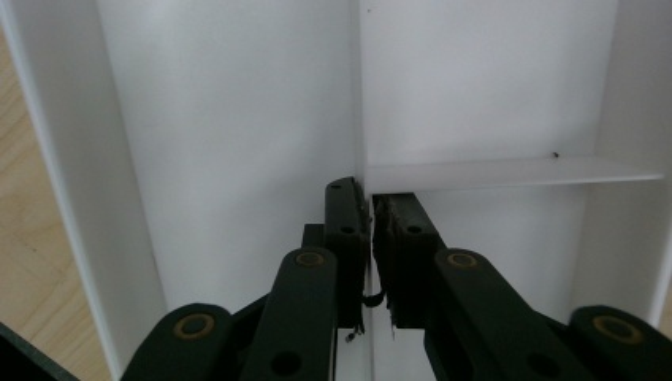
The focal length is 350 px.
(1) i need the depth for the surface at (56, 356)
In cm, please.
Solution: ~13.7 centimeters
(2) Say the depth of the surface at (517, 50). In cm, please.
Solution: ~10.1 centimeters
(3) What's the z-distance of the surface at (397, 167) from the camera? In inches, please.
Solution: ~4.4 inches
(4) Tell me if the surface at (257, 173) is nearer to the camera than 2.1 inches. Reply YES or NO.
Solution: NO
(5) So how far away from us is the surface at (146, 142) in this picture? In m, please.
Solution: ~0.110 meters
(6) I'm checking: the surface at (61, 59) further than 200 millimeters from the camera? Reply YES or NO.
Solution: NO
